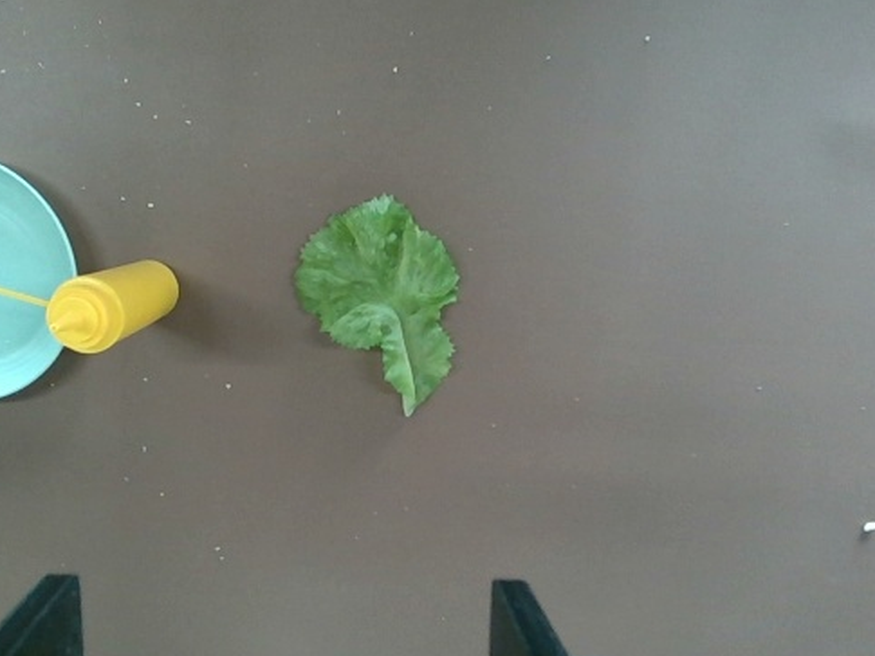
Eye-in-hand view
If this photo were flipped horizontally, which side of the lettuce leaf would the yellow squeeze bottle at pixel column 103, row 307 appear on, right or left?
right
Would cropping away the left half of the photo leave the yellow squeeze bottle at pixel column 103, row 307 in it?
no
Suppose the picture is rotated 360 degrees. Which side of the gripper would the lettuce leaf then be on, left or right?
right
